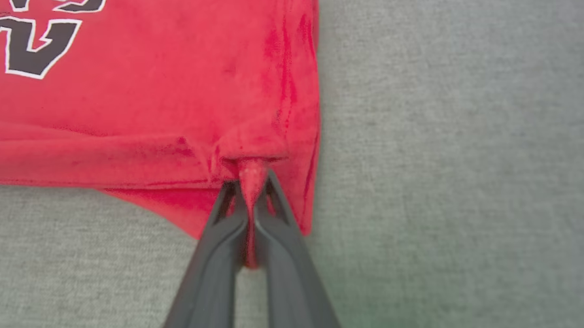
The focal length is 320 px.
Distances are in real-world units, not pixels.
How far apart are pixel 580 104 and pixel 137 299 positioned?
19.2 centimetres

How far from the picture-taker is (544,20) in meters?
0.167

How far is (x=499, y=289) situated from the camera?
112mm

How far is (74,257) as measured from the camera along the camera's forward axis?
0.375ft

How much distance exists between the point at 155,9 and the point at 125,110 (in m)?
0.070

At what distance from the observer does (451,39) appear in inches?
6.38

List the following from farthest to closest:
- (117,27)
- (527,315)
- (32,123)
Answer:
(117,27)
(32,123)
(527,315)

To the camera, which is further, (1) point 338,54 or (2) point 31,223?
(1) point 338,54

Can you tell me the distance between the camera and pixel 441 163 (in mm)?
131

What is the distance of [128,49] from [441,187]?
0.162 meters

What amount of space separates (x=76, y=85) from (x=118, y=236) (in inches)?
3.46

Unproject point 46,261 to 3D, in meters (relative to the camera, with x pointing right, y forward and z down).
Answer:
(-0.096, 0.114, 0.038)

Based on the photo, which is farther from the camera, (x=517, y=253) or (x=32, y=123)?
(x=32, y=123)

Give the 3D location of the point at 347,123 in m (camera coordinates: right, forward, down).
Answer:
(0.023, 0.139, -0.017)

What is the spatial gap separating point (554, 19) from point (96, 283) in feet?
0.781

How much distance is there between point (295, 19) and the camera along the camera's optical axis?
15.9cm

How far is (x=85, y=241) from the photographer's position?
0.384 ft

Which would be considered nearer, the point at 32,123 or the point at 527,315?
the point at 527,315

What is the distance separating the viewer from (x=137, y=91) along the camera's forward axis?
0.486ft

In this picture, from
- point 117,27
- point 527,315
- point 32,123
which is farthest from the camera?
point 117,27

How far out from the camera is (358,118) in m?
0.141

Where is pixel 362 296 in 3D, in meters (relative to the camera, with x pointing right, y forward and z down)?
(0.023, 0.110, 0.044)

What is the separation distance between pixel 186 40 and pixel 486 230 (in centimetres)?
15.6
